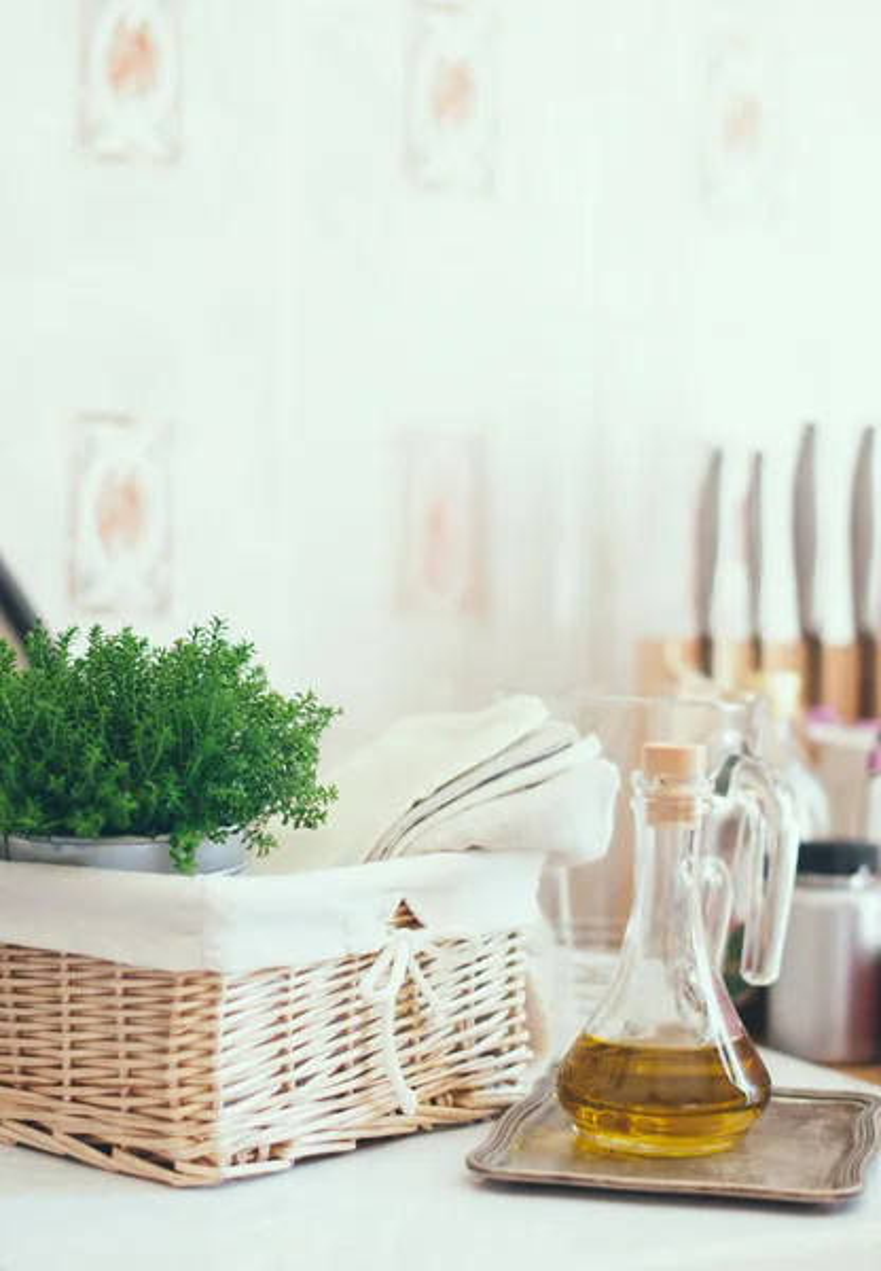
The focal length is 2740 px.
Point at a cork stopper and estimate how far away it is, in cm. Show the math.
Position in the image: (674, 782)
Edges: (672, 742), (674, 820)
Span in pixels = sqrt((674 - 672)**2 + (820 - 742)**2) = 78 px
Physical span ~ 3.3 cm
Distance from the camera = focal length * physical span / span in pixels = 2740 * 3.3 / 78 = 115.9 cm
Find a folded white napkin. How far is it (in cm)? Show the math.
Position in the image: (462, 791)
Edges: (276, 829), (615, 770)
Span in pixels = sqrt((615 - 276)**2 + (829 - 770)**2) = 344 px
Physical span ~ 15.4 cm
Distance from the camera = focal length * physical span / span in pixels = 2740 * 15.4 / 344 = 122.7 cm
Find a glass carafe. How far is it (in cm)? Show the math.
Position in the image: (676, 981)
Edges: (655, 1155), (702, 748)
Span in pixels = sqrt((702 - 655)**2 + (1155 - 748)**2) = 410 px
Physical span ~ 17.1 cm
Distance from the camera = focal length * physical span / span in pixels = 2740 * 17.1 / 410 = 114.3 cm
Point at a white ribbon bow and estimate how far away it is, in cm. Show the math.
Position in the image: (394, 981)
Edges: (401, 1108), (422, 928)
Span in pixels = sqrt((422 - 401)**2 + (1108 - 928)**2) = 181 px
Physical span ~ 7.7 cm
Distance from the camera = focal length * physical span / span in pixels = 2740 * 7.7 / 181 = 116.6 cm
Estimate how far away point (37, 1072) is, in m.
1.16
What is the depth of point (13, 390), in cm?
179.5
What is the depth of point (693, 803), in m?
1.15
